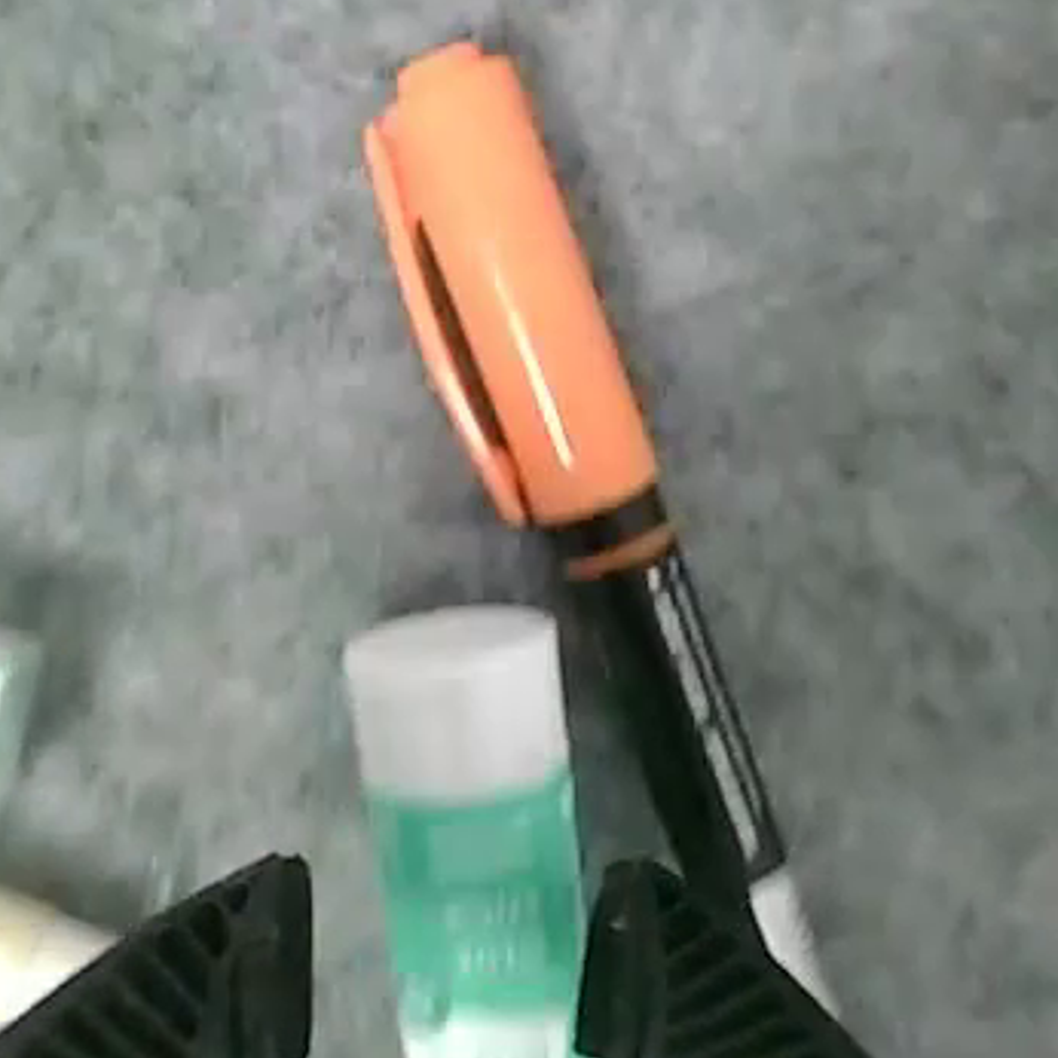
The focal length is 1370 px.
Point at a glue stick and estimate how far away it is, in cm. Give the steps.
Location: (475, 802)
Endpoints: (399, 1024), (575, 1004)
Span in pixels = sqrt((575 - 399)^2 + (1024 - 1004)^2) = 177 px
Actual span ≈ 1.7 cm
Depth = focal length * actual span / span in pixels = 1370 * 1.7 / 177 = 13.2 cm
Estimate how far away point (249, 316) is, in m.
0.131
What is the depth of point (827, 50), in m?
0.128
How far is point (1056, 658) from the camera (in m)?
0.140
